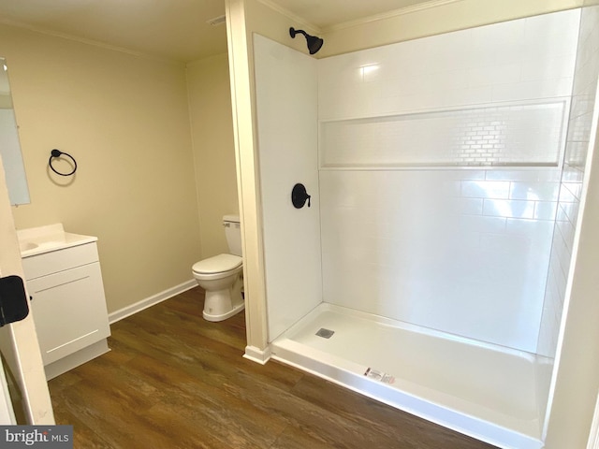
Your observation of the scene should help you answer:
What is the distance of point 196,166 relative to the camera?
3416mm

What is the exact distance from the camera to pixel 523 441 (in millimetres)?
1523

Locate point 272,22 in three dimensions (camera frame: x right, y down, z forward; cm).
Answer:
(-16, -122, 204)

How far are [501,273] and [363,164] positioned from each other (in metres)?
1.16

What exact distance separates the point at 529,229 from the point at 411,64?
1250 millimetres

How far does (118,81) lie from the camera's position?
8.95ft

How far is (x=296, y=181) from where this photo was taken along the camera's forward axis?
2412 millimetres

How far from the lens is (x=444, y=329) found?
7.78 feet

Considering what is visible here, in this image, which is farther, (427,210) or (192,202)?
(192,202)

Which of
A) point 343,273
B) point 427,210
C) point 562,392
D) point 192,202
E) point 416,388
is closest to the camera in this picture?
point 562,392

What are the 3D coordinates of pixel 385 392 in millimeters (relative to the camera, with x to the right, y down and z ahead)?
(474, 930, 1864)

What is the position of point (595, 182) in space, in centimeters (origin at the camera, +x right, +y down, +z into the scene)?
(91, -13, 104)

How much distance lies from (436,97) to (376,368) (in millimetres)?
1741

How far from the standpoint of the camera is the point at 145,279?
3072 millimetres

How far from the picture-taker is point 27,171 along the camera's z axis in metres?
2.27

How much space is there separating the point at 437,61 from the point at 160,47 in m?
2.13

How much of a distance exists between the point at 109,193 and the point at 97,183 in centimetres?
12

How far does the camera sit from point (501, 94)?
6.38 feet

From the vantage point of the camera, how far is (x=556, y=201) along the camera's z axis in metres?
1.89

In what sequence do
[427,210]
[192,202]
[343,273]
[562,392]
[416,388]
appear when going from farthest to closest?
1. [192,202]
2. [343,273]
3. [427,210]
4. [416,388]
5. [562,392]

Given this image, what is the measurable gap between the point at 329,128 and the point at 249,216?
100 cm

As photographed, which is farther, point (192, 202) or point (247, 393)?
point (192, 202)

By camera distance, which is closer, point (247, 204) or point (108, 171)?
point (247, 204)
